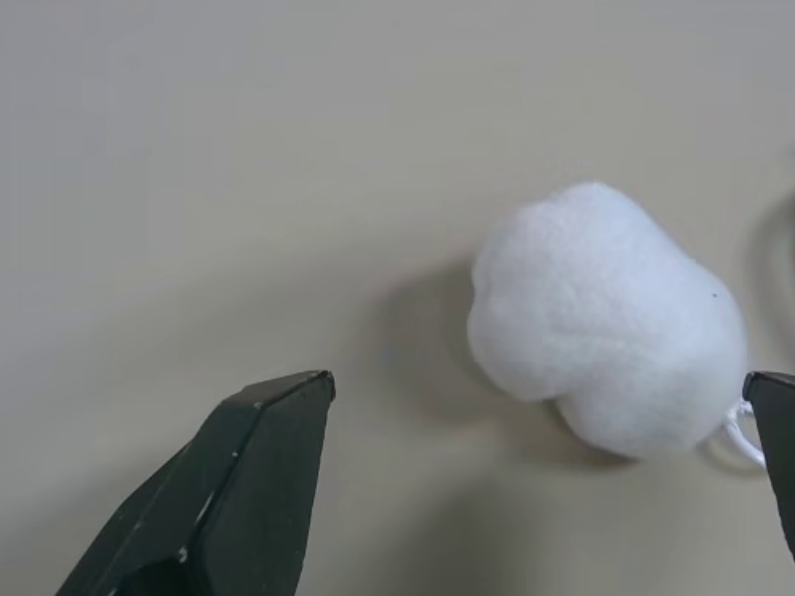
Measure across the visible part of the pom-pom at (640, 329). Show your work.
Physical span ≈ 4.4 cm
Endpoints: (575, 434), (687, 255)
Span in pixels = sqrt((687 - 575)^2 + (434 - 255)^2) = 211 px
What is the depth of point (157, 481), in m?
0.066
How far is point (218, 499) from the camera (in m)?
0.064
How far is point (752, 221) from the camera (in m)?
0.194
